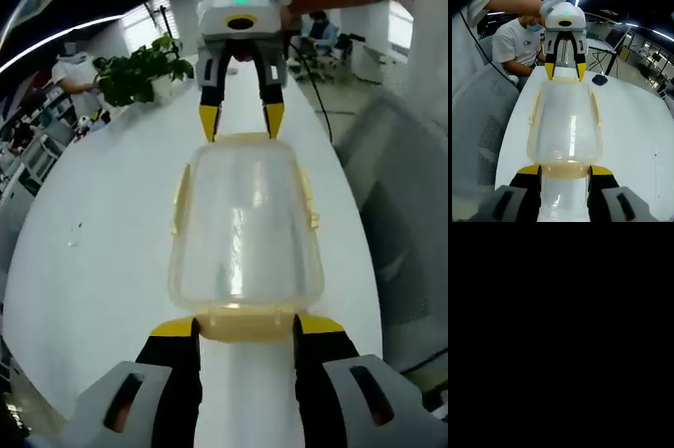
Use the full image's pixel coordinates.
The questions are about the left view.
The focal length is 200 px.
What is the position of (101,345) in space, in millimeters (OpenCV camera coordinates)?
(-219, 206, 245)

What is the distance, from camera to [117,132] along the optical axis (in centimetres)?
61.6

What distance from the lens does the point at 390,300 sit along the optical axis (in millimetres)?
200

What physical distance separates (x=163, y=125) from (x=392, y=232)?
0.628 meters

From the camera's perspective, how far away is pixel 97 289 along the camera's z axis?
302 millimetres

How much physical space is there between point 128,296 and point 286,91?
0.690 metres

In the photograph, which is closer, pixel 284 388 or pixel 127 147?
pixel 284 388

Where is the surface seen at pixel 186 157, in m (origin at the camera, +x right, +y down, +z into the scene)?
(-0.086, -0.147, 0.419)

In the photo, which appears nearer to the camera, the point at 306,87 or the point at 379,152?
the point at 379,152

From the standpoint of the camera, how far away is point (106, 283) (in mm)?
303

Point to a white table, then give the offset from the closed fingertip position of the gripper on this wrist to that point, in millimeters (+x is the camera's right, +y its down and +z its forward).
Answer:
(110,252), offset (-233, 3, 211)

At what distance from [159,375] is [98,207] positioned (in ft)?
1.545

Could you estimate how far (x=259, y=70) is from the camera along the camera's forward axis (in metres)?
0.165

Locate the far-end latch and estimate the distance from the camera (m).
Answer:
[240,139], 0.207 m

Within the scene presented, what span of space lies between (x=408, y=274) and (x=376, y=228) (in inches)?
4.10

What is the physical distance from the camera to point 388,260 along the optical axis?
0.222 m

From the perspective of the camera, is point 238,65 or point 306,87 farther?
point 306,87

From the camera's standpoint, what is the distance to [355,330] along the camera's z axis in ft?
0.611

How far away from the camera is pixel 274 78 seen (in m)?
0.165
